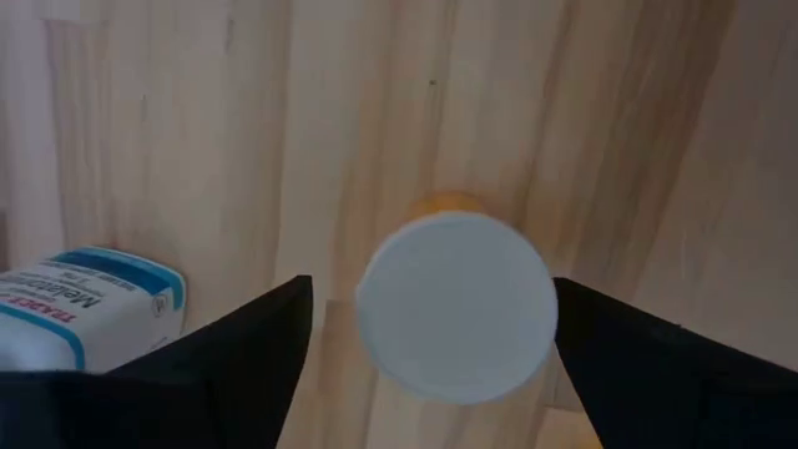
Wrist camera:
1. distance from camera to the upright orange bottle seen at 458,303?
I'd estimate 8.8 centimeters.
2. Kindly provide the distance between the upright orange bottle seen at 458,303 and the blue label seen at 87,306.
I'd say 12.0 centimeters.
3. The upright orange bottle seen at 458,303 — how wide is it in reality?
Something like 4.4 centimeters.
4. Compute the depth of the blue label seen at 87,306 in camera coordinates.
Close to 12.8 centimeters.
